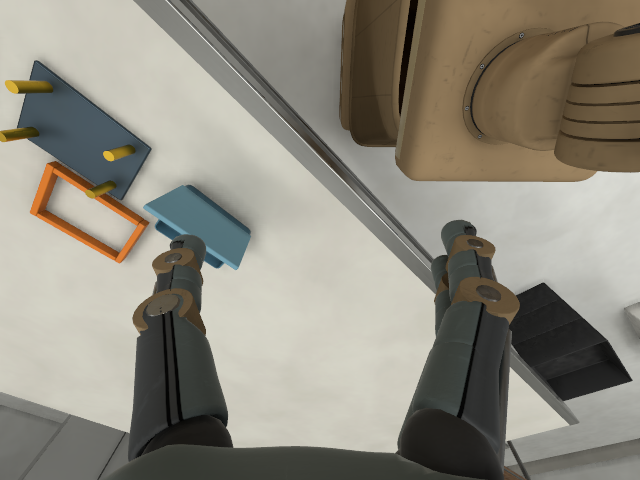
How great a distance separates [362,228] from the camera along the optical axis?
19.66 inches

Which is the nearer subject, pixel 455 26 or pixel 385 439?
pixel 455 26

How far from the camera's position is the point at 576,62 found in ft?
0.59

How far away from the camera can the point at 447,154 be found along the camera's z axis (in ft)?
1.12

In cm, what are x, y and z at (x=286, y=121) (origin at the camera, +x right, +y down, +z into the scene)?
(-5.5, -19.5, 39.8)

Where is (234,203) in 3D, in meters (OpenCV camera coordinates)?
(-0.169, -0.072, 0.478)

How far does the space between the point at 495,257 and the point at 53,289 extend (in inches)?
80.53

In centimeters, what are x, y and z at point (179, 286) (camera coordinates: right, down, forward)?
(-4.9, 1.6, 8.4)

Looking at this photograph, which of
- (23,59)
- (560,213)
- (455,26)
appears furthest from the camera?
(560,213)

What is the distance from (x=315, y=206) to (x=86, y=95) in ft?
1.34

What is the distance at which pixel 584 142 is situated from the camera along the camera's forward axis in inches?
7.20

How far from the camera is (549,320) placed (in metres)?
1.50

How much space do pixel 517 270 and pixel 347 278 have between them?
1625 millimetres

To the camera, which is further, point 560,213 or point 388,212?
point 560,213

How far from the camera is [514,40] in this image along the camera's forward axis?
10.64 inches

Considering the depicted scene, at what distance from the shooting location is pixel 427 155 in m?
0.35

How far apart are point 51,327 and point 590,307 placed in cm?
297.5

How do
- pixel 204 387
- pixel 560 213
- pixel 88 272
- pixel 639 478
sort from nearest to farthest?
1. pixel 204 387
2. pixel 88 272
3. pixel 560 213
4. pixel 639 478

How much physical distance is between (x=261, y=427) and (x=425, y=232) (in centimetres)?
131.1

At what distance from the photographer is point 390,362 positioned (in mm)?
752

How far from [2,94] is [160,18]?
0.30 m

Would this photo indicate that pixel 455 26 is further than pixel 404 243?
No

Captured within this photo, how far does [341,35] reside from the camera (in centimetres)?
98.9
